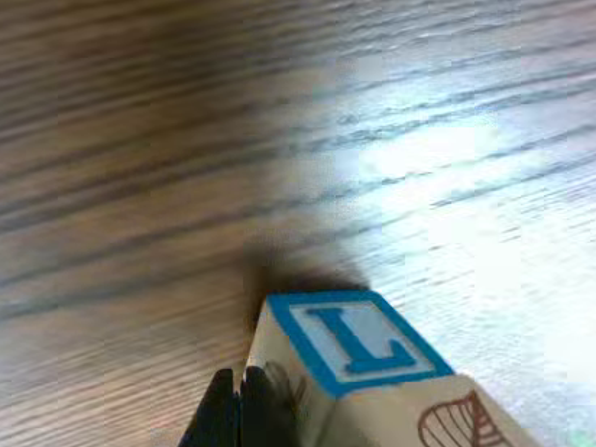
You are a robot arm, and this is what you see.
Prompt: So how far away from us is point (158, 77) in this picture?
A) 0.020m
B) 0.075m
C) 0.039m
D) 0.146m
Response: B)

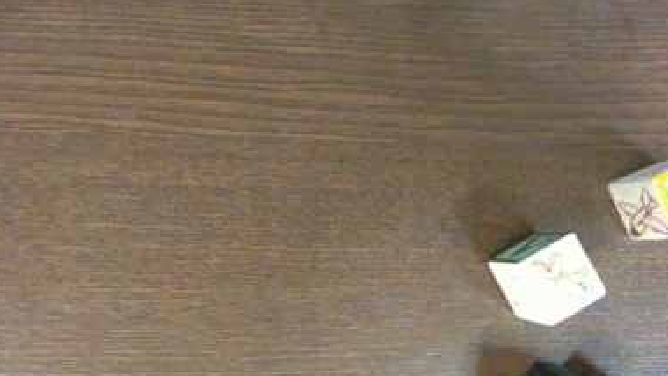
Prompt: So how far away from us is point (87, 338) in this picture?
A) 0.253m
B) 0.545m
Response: A)

